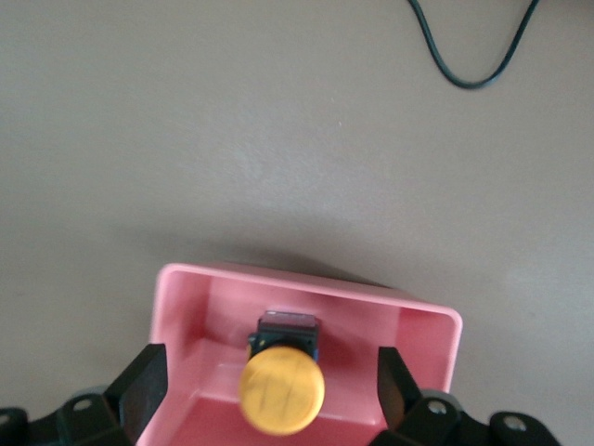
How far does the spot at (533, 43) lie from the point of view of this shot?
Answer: 0.230 meters.
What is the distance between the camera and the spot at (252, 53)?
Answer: 0.232 meters.
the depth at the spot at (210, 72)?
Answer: 0.233 meters.
